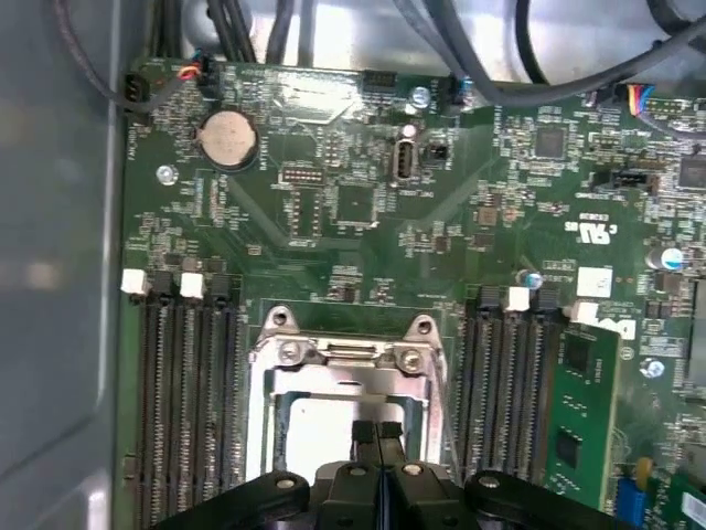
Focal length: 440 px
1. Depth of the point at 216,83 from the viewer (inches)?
around 6.3 in
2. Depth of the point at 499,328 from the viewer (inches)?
around 6.6 in
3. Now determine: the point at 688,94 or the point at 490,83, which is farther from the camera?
the point at 688,94
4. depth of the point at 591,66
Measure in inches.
around 7.1 in
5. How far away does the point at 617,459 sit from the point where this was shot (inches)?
around 6.9 in
